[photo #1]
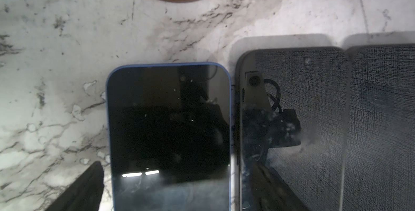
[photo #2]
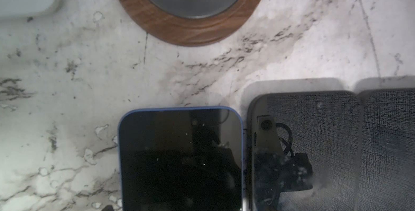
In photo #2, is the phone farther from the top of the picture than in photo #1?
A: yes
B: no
A
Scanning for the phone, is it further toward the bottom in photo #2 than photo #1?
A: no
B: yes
B
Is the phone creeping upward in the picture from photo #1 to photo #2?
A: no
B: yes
A
